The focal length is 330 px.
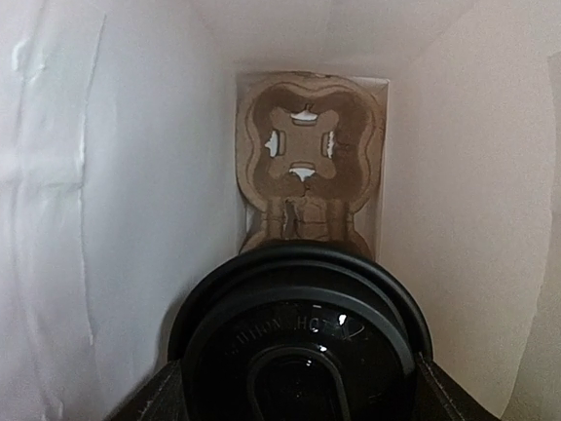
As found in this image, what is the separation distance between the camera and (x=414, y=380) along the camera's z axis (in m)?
0.083

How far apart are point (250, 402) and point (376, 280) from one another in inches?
2.06

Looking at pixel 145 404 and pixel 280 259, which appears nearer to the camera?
pixel 145 404

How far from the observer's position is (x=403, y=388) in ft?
0.274

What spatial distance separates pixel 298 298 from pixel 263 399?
3.2cm

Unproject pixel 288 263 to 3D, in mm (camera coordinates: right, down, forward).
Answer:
(2, 15, 96)

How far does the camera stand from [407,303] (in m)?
0.094

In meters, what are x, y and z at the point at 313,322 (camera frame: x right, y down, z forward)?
(0.009, 0.031, 0.087)

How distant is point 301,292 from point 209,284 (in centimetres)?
2.9

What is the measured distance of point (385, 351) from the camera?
86 millimetres

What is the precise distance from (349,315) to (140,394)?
0.060 metres

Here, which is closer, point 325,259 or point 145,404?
point 145,404

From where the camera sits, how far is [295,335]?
0.088m

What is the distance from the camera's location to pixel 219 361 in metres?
0.088

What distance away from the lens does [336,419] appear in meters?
0.083

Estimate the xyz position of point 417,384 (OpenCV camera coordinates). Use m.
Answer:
(0.040, 0.052, 0.083)

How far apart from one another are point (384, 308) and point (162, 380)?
0.066m

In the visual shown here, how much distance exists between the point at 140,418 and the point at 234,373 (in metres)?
0.032

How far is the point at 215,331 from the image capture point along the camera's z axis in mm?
88

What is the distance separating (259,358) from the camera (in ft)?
0.282
